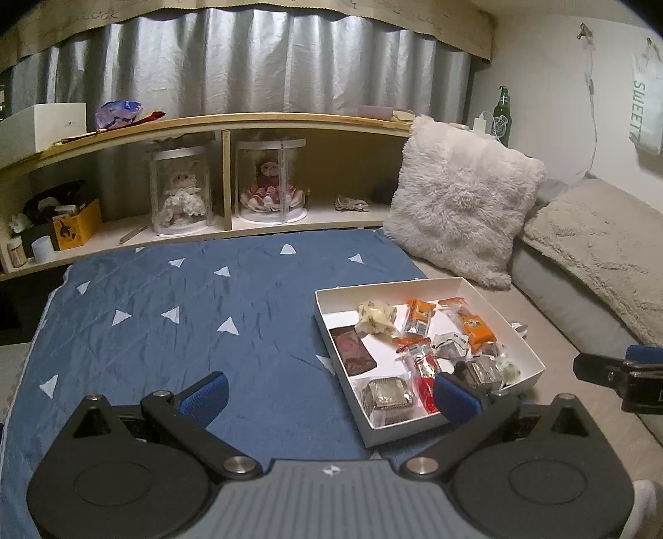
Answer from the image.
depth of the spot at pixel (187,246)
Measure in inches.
Its depth is about 25.5 inches.

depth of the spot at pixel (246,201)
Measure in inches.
Its depth is about 30.2 inches.

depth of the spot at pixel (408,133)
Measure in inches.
Its depth is about 28.2 inches.

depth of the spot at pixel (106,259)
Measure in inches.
Its depth is about 22.5 inches.

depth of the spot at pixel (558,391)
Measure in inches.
Its depth is about 17.4 inches.

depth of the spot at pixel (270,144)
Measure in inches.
Its depth is about 25.8 inches.

